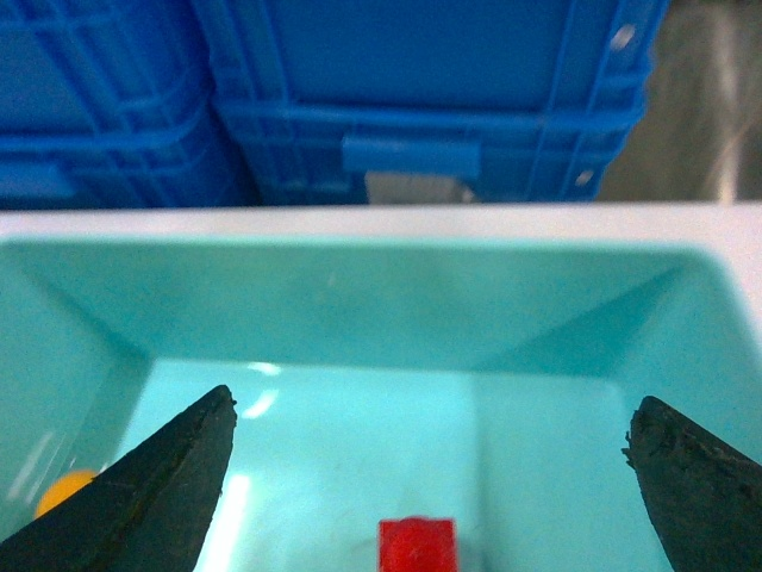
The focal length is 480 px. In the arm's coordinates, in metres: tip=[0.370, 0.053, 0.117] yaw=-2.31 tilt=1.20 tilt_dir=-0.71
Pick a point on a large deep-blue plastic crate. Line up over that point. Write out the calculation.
Large deep-blue plastic crate: pixel (488, 47)
Where the gripper would land: (436, 533)
Error right in the picture ≈ 0.046 m
Error up in the picture ≈ 0.270 m
Picture right, in the arm's axes = (cos(yaw), sin(yaw)) = (cos(-2.31), sin(-2.31)) = (-0.674, -0.739)
Picture up, in the arm's axes = (-sin(yaw), cos(yaw)) = (0.739, -0.674)
Move = error right · picture right + error up · picture up = 0.046 · (-0.674, -0.739) + 0.270 · (0.739, -0.674) = (0.169, -0.216) m
New position = tip + move = (0.370, 0.053) + (0.169, -0.216) = (0.539, -0.163) m
Distance to move = √(0.169² + (-0.216)²) = 0.274 m
Lined up before the move (within 0.02 m)? 0.274 ≥ 0.02, so no
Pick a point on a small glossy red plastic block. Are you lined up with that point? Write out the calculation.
Small glossy red plastic block: pixel (417, 542)
Where the gripper would land: (436, 533)
Error right in the picture ≈ -0.008 m
Error up in the picture ≈ -0.005 m
Picture right, in the arm's axes = (cos(yaw), sin(yaw)) = (cos(-2.31), sin(-2.31)) = (-0.674, -0.739)
Picture up, in the arm's axes = (-sin(yaw), cos(yaw)) = (0.739, -0.674)
Move = error right · picture right + error up · picture up = -0.008 · (-0.674, -0.739) + (-0.005) · (0.739, -0.674) = (0.002, 0.009) m
New position = tip + move = (0.370, 0.053) + (0.002, 0.009) = (0.372, 0.062) m
Distance to move = √(0.002² + 0.009²) = 0.009 m
Lined up (within 0.02 m)? 0.009 < 0.02, so yes
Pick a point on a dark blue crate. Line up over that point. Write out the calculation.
Dark blue crate: pixel (311, 155)
Where the gripper would land: (436, 533)
Error right in the picture ≈ -0.089 m
Error up in the picture ≈ 0.283 m
Picture right, in the arm's axes = (cos(yaw), sin(yaw)) = (cos(-2.31), sin(-2.31)) = (-0.674, -0.739)
Picture up, in the arm's axes = (-sin(yaw), cos(yaw)) = (0.739, -0.674)
Move = error right · picture right + error up · picture up = -0.089 · (-0.674, -0.739) + 0.283 · (0.739, -0.674) = (0.269, -0.125) m
New position = tip + move = (0.370, 0.053) + (0.269, -0.125) = (0.639, -0.072) m
Distance to move = √(0.269² + (-0.125)²) = 0.297 m
Lined up before the move (within 0.02 m)? 0.297 ≥ 0.02, so no
